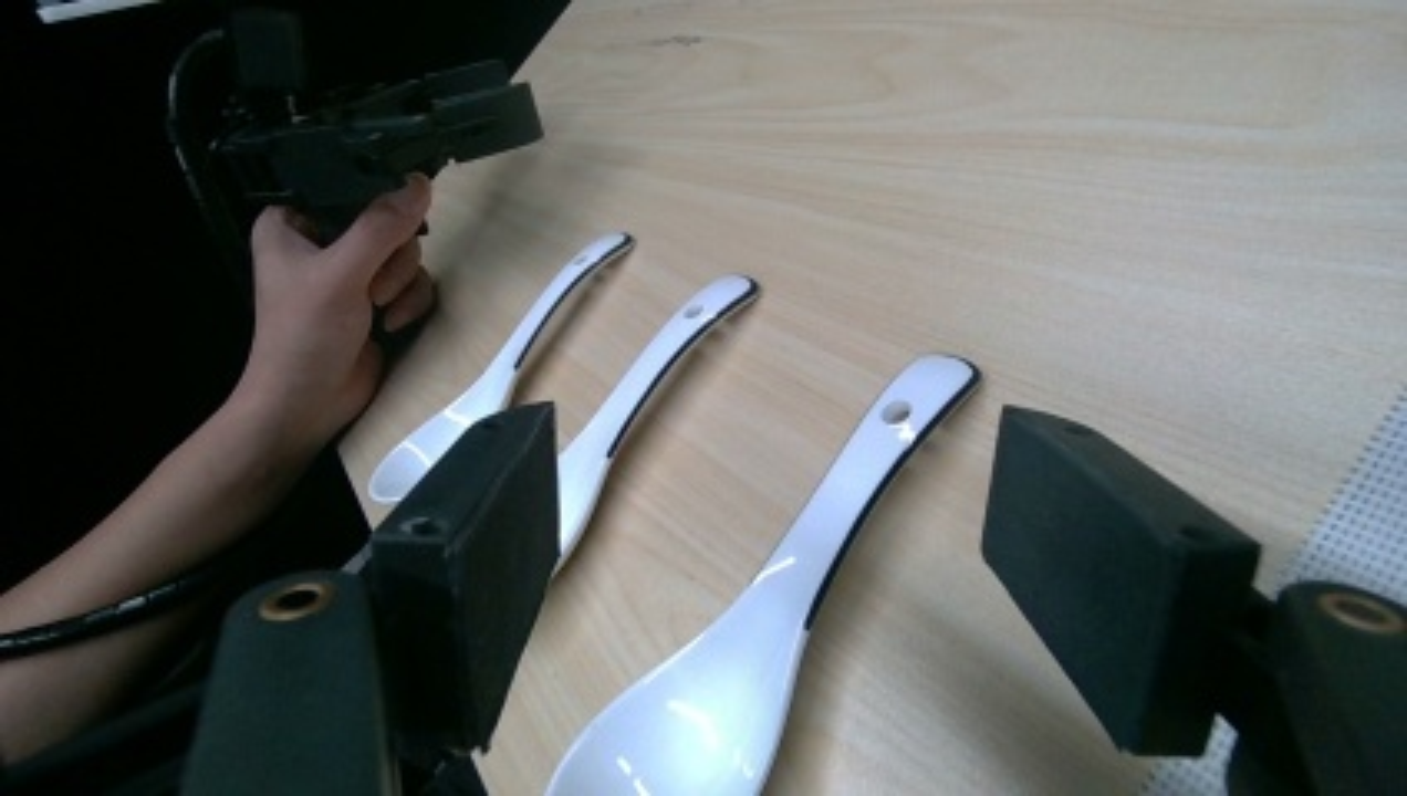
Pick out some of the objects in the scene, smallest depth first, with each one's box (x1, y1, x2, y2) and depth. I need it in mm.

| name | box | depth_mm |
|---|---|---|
| gray mesh mat | [1142, 395, 1407, 796] | 108 |
| white ceramic spoon | [548, 355, 979, 796] | 143 |
| white ceramic spoon | [557, 275, 760, 570] | 211 |
| white ceramic spoon | [368, 232, 634, 504] | 263 |

